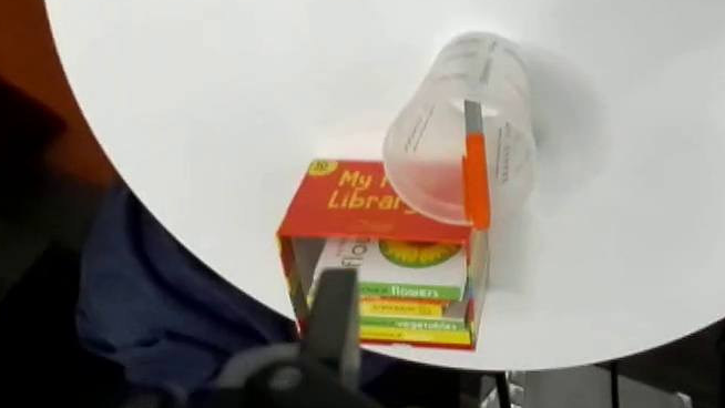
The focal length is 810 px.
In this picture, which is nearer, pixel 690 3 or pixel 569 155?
pixel 690 3

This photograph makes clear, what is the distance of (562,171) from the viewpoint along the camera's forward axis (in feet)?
1.992

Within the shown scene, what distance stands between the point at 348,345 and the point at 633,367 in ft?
6.278

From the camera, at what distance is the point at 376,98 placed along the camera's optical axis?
599 mm

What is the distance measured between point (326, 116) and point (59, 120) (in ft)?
3.886

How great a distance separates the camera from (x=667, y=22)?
0.520m

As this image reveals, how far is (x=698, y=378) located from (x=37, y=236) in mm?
1560

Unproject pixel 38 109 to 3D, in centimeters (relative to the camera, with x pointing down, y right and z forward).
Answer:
(-18.4, -62.6, 163.6)

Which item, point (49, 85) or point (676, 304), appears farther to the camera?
point (49, 85)

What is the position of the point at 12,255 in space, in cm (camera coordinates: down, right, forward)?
(12.0, -80.7, 195.9)

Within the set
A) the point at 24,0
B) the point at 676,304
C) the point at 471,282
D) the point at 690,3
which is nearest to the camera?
the point at 690,3

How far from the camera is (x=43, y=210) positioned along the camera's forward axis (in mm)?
1835

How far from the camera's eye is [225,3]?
1.908 feet

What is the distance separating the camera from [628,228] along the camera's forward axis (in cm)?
62.8

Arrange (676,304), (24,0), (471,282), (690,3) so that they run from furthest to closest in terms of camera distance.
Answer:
(24,0) > (676,304) > (471,282) > (690,3)

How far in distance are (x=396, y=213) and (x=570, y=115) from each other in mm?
144

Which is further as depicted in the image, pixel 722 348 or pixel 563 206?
pixel 722 348

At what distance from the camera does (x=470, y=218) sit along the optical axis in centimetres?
51.4

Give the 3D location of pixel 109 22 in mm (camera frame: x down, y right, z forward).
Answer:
(-133, -185, 614)

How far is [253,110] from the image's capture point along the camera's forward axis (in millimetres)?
631

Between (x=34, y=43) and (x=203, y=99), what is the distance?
1088mm

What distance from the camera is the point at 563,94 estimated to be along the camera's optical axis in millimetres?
566

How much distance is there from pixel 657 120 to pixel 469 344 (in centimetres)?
21.2
